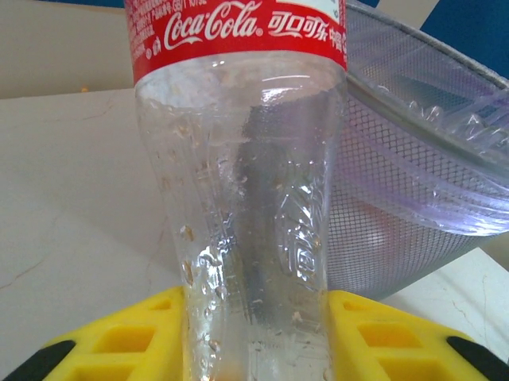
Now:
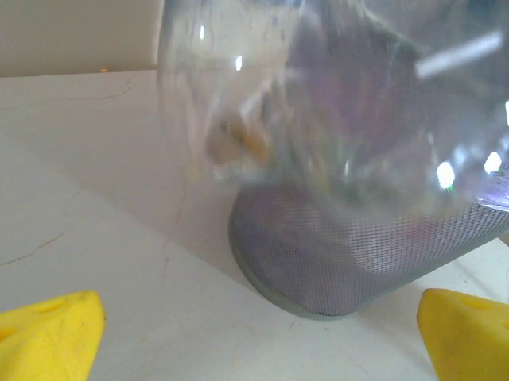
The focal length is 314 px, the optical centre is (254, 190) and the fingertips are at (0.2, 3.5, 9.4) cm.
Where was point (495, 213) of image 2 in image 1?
[457, 236]
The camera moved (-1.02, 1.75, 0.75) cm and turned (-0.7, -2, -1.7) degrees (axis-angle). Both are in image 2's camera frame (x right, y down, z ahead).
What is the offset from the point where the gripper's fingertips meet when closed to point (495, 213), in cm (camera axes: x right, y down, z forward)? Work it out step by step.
Same point in image 1: (457, 236)
Lens distortion: small
With the camera's turn undone = (457, 236) rotated by (0.7, 2, 1.7) degrees = (471, 239)
Disparity in y = 239 - 213 = 26 px
Pixels from centre = 239 - 190 = 49 px
Depth = (focal length * move down - pixels from centre * move ahead) / disparity = (314 * 1.75 - 49 * 0.75) / 26 = (549.5 - 36.75) / 26 = 512.75 / 26 = 19.7 cm
Right of the camera ≈ 15.3 cm
Down from the camera ≈ 1.5 cm
Offset = (right, down, depth) - fingertips = (15.3, 1.5, 19.7) - (0.2, 3.5, 9.4) = (15.1, -2.0, 10.3) cm
Between the fingers? no
